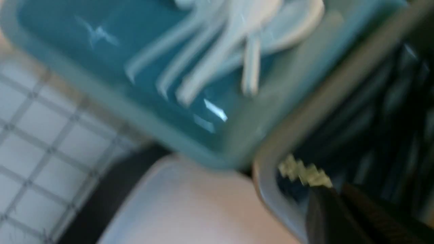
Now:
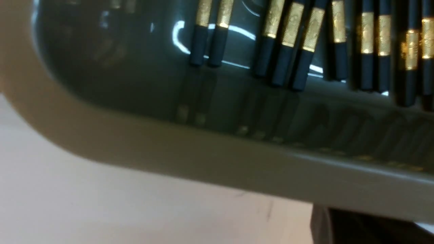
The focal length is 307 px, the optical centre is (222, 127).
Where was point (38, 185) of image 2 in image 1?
[238, 233]
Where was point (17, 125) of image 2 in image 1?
[241, 202]
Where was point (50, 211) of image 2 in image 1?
out of view
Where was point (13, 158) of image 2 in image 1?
[233, 216]
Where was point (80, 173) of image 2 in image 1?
[259, 233]
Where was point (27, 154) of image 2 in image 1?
[240, 216]
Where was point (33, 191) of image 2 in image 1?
[234, 235]
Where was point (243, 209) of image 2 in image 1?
out of view
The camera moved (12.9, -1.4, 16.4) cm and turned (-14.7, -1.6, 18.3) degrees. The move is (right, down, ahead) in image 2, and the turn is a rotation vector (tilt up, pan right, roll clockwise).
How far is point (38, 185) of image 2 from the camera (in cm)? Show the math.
Match in image 1: (238, 233)
Lens distortion: small
With the camera's turn undone = (238, 233) rotated by (14.7, 1.6, -18.3) degrees = (264, 141)
Shift in x = 264 - 38 = 226 px
Pixels from centre = 264 - 222 = 42 px
Depth = (focal length * move right - pixels from centre * move ahead) / shift = (307 * 12.9 - 42 * 16.4) / 226 = (3960.3 - 688.8) / 226 = 3271.5 / 226 = 14.5 cm
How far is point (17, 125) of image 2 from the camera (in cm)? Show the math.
Match in image 1: (241, 202)
Lens distortion: small
With the camera's turn undone = (241, 202) rotated by (14.7, 1.6, -18.3) degrees = (259, 112)
Shift in x = 259 - 17 = 242 px
Pixels from centre = 259 - 222 = 37 px
Depth = (focal length * move right - pixels from centre * move ahead) / shift = (307 * 12.9 - 37 * 16.4) / 242 = (3960.3 - 606.8) / 242 = 3353.5 / 242 = 13.9 cm
